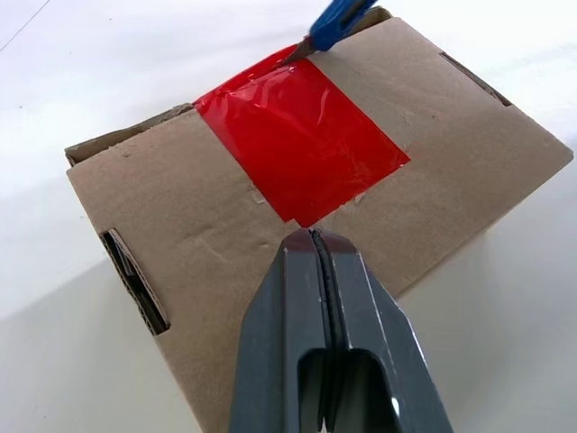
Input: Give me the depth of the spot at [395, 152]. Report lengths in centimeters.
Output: Looks like 12.2 centimeters.
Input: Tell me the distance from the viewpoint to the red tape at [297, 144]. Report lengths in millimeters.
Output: It's roughly 123 millimeters from the lens.
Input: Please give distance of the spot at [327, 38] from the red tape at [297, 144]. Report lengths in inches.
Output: Just about 2.0 inches.
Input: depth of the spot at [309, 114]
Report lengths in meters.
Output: I'd estimate 0.130 meters.
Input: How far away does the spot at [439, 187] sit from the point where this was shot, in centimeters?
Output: That's 11.7 centimeters.
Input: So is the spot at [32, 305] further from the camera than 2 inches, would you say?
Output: Yep.
